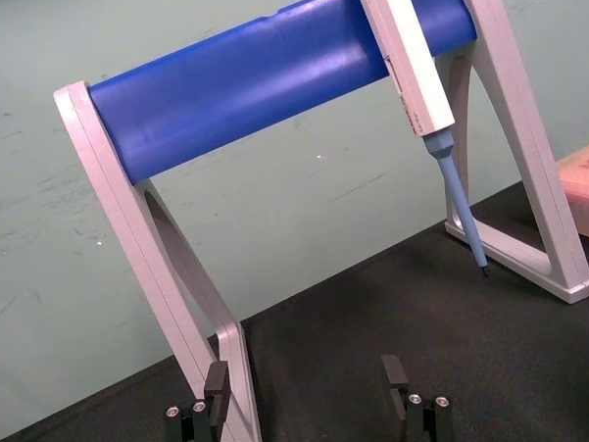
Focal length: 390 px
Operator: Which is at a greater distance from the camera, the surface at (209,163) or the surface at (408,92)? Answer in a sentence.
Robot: The farther one is the surface at (209,163).
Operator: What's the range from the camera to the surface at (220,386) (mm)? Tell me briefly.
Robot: Around 157 mm.
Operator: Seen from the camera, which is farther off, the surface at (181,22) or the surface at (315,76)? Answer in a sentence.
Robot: The surface at (181,22) sits farther back.
